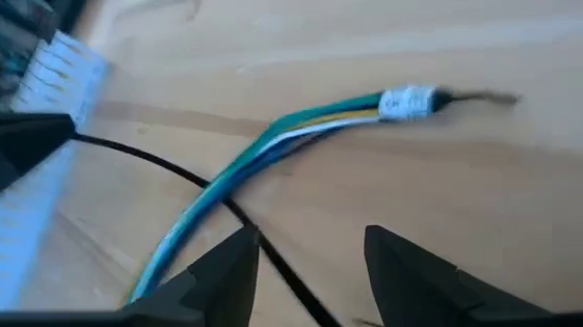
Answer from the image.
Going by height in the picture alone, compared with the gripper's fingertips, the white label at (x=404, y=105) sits higher.
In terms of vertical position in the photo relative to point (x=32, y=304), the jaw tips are further up.
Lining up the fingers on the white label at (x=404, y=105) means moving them 35 millimetres to the right and 39 millimetres up.
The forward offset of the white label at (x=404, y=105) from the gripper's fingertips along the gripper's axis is 34 millimetres.
